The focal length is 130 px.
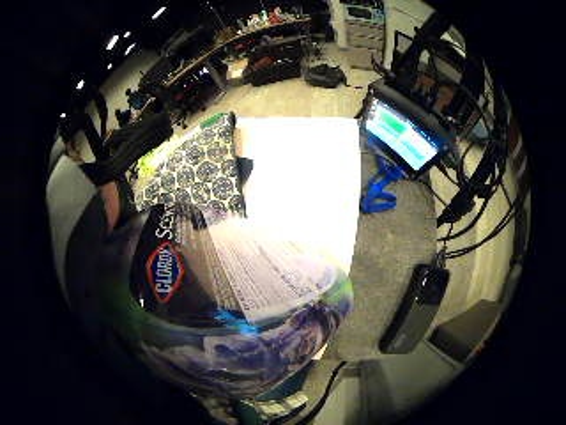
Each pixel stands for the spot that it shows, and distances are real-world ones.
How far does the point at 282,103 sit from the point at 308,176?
120.1 centimetres

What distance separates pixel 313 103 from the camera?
3.038ft

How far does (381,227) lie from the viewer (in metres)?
0.16

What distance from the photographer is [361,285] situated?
0.15 meters

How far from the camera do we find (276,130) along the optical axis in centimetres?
24.8

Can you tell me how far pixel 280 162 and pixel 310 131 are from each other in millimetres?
80

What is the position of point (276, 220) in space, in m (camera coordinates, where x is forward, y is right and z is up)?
(0.206, -0.016, -0.025)

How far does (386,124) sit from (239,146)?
0.882 ft

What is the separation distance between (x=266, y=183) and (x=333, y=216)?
12.3cm

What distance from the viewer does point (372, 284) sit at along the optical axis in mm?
148

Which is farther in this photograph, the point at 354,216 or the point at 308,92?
the point at 308,92

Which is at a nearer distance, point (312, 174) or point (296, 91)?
point (312, 174)

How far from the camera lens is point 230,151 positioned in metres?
0.22

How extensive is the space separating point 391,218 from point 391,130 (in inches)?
5.00

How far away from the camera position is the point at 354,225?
17.0 cm

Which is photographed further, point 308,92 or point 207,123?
point 308,92

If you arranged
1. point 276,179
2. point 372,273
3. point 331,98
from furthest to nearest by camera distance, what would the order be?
point 331,98 → point 276,179 → point 372,273

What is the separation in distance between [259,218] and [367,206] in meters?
0.16

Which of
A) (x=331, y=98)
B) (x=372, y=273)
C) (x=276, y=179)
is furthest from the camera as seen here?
(x=331, y=98)

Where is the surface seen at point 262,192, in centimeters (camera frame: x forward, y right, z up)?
(22.3, -4.2, 2.1)

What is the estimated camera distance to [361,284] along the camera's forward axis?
0.15 m

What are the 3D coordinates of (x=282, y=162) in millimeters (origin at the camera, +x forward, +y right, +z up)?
(227, -9, 75)

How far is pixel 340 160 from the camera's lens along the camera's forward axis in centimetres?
19.5
